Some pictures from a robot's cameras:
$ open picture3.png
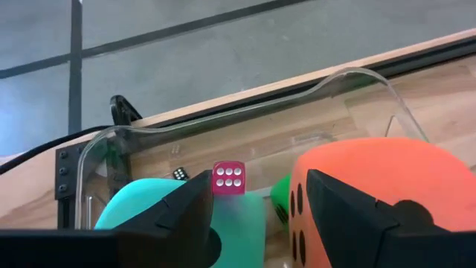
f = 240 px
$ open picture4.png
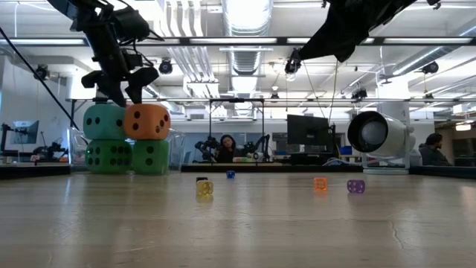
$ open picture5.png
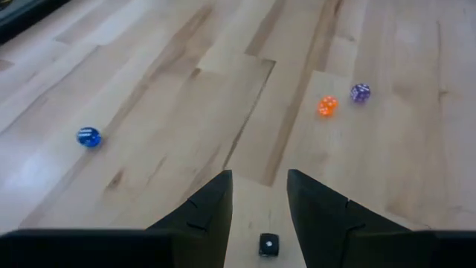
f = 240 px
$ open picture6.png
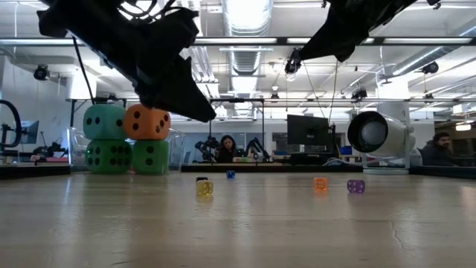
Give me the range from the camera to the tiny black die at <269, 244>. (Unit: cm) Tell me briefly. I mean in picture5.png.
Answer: 16.3 cm, roughly.
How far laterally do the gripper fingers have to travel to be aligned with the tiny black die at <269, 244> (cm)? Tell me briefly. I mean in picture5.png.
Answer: Best guess: 0.9 cm right.
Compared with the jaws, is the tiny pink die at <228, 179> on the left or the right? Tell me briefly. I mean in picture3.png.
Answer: My answer: left.
